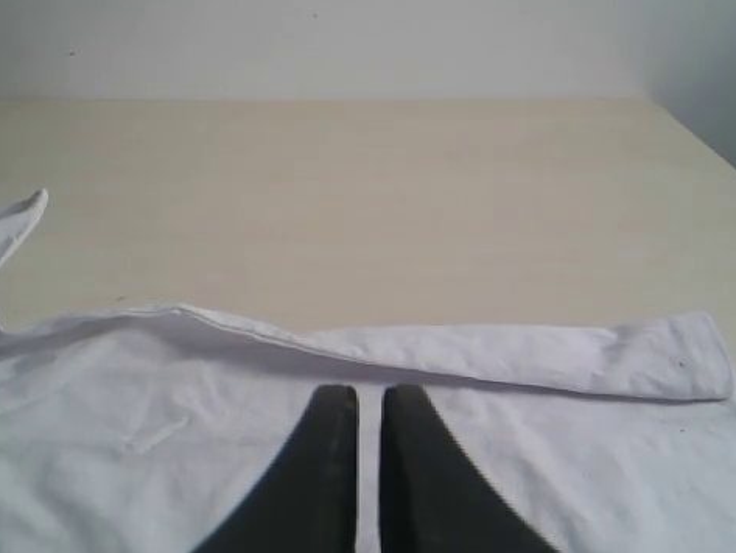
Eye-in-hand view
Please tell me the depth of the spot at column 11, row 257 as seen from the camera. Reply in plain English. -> The camera sees the spot at column 11, row 257 at a depth of 46.3 cm.
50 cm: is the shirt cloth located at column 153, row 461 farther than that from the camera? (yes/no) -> No.
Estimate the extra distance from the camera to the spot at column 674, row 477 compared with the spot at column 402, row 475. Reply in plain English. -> Along the optical axis, the spot at column 674, row 477 is offset behind the spot at column 402, row 475 by 26.0 cm.
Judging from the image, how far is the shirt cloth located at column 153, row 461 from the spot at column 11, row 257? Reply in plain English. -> In the real scene, the shirt cloth located at column 153, row 461 and the spot at column 11, row 257 are separated by 19.6 cm, point to point.
